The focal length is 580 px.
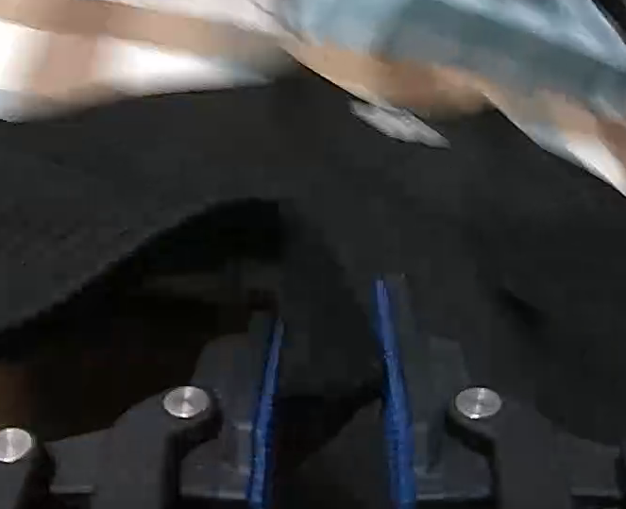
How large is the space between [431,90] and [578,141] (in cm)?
19.5

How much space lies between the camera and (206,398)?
0.079 meters

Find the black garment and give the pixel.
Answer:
[25, 210]

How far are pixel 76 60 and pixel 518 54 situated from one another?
0.847m

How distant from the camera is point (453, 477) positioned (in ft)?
0.229

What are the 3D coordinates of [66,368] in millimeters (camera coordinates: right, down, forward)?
(-114, 57, 252)

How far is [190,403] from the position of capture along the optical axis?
78 millimetres

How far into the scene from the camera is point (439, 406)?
0.081 meters

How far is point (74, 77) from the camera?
15.13 inches

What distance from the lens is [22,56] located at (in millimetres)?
374

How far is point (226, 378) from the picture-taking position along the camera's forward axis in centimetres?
8.7

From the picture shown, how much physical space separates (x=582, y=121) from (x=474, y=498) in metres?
0.667

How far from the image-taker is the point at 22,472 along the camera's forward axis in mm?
64

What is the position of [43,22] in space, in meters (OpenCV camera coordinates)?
(-0.218, -0.175, 0.400)
